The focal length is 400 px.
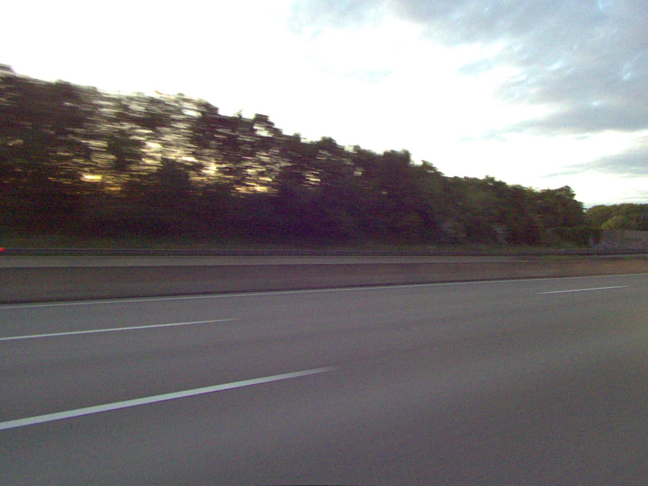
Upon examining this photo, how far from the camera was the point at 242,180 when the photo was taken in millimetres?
44947

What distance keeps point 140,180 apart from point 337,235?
20939mm

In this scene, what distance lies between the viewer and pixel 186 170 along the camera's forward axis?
3631 cm

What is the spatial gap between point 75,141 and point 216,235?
13.4m

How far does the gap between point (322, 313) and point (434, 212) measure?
158 ft

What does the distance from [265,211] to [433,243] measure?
81.6 feet

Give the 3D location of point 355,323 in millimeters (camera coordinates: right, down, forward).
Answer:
(603, 1496, 7673)

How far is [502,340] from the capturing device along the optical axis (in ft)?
21.6

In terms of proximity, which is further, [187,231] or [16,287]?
[187,231]

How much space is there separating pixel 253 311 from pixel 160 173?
3086 cm

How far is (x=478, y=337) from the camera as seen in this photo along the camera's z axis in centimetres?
681

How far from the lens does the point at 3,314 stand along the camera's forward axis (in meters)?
7.76

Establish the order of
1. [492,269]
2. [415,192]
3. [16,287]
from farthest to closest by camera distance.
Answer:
[415,192]
[492,269]
[16,287]

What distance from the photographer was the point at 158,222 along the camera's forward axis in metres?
34.4

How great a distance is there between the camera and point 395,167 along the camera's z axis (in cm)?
5075

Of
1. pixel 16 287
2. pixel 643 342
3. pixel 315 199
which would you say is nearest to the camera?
pixel 643 342

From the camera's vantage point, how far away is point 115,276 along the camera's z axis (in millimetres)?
10498

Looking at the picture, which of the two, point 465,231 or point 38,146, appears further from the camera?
point 465,231

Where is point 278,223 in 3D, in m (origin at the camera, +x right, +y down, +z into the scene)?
(-4.64, -1.89, 40.19)

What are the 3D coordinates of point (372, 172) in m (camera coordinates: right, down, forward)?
(6.54, -9.15, 54.28)

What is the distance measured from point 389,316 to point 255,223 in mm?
32726

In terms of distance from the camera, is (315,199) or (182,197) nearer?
(182,197)

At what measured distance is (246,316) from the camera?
817 cm
